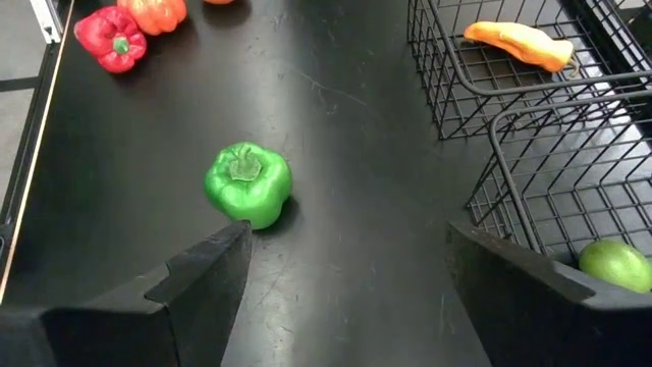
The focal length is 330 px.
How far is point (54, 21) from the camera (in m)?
0.470
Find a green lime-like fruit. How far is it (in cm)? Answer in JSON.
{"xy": [612, 261], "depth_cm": 27.6}
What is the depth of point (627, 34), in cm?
39.5
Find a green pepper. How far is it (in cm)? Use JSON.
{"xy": [248, 184], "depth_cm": 28.2}
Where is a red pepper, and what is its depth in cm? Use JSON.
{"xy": [109, 36], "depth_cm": 39.6}
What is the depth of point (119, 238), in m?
0.344
